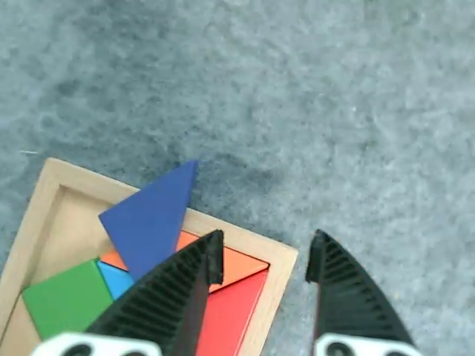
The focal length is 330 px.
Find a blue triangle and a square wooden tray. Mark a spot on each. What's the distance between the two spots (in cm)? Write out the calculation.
Blue triangle: pixel (142, 225), depth ≈ 14.3 cm
Square wooden tray: pixel (61, 233), depth ≈ 15.3 cm
Offset across the image ≈ 4.0 cm
Depth offset = 15.3 - 14.3 = 1.0 cm
Straight-line distance = √(offset across the image² + depth offset²) = √(4.0² + 1.0²) = 4.1 cm
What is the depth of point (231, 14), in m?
0.16
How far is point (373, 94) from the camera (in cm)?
16.1
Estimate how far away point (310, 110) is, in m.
0.16
